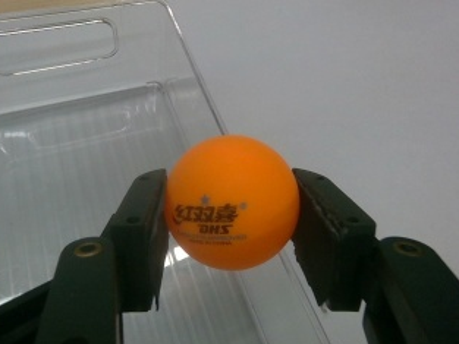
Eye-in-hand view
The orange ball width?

0.03 metres

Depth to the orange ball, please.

0.07 metres

